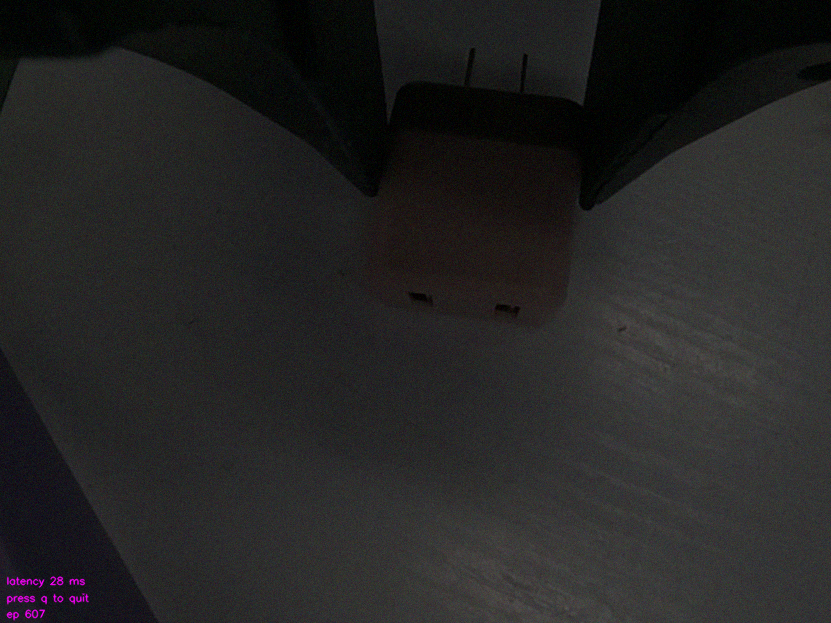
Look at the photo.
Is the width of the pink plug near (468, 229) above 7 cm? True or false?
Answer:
false
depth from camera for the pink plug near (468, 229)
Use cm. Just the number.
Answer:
12.8
